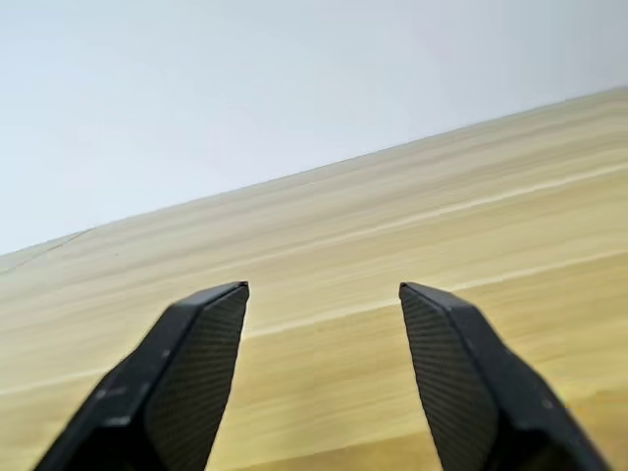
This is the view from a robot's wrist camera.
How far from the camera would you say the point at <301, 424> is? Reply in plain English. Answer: From where the picture was taken, the point at <301, 424> is about 13.5 centimeters away.
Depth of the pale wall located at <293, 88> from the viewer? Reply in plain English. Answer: The z-distance from the camera to the pale wall located at <293, 88> is 49.3 centimeters.
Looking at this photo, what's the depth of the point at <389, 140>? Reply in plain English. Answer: Looking through the camera, the point at <389, 140> is about 54.1 centimeters away.
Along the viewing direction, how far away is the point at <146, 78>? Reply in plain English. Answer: The point at <146, 78> has a depth from the camera of 48.2 centimeters.
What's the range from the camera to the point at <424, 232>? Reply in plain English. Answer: Along the camera's viewing axis, the point at <424, 232> is 27.4 centimeters out.
